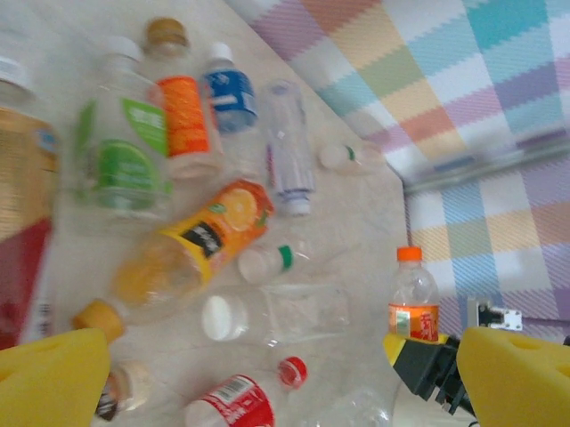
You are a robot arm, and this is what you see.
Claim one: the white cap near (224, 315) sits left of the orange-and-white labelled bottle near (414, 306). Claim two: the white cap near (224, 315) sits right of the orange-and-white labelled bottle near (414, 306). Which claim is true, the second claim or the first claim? the first claim
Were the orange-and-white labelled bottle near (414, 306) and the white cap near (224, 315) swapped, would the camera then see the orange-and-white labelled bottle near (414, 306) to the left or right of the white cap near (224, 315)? left
